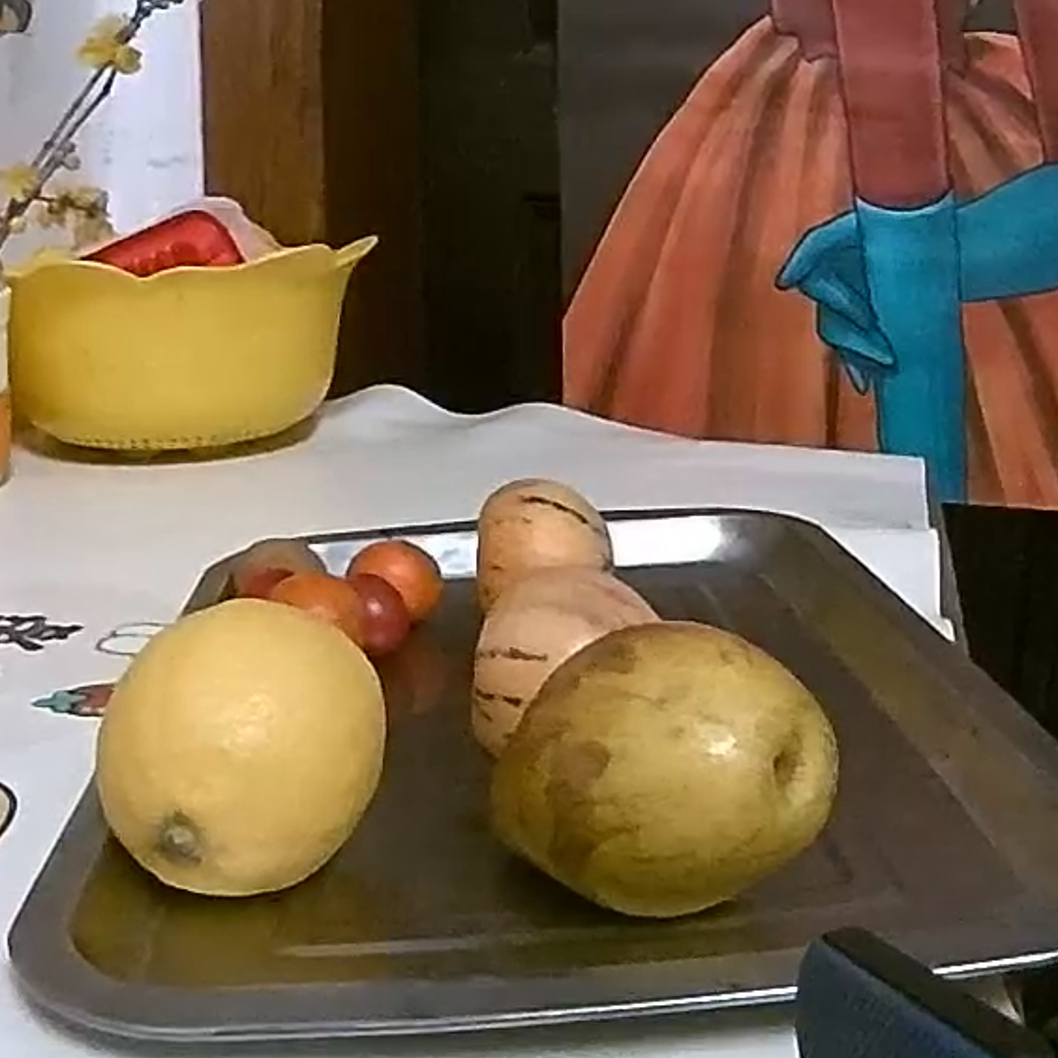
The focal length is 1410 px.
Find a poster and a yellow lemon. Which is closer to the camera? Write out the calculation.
Poster: at (944, 62), depth ≈ 86.1 cm
Yellow lemon: at (244, 747), depth ≈ 24.8 cm
Compare the depths: 24.8 < 86.1
Closer to the camera: yellow lemon
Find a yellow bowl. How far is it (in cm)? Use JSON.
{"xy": [179, 353], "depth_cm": 65.1}
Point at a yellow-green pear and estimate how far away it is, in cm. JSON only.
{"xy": [663, 770], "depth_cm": 21.7}
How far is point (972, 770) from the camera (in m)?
0.274
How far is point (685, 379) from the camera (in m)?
0.986
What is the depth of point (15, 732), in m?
0.356
